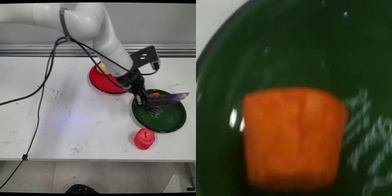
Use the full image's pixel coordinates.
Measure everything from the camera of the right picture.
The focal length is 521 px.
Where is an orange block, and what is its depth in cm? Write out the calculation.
Pixel: (294, 138)
Opposite edges: (295, 87), (295, 191)
Size in pixels = 191 − 87 = 104 px
Actual size ≈ 6.0 cm
Depth = focal length × actual size / size in pixels = 521 × 6.0 / 104 = 30.1 cm
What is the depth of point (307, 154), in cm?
27.9
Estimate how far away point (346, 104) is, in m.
0.33
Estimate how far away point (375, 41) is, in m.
0.34
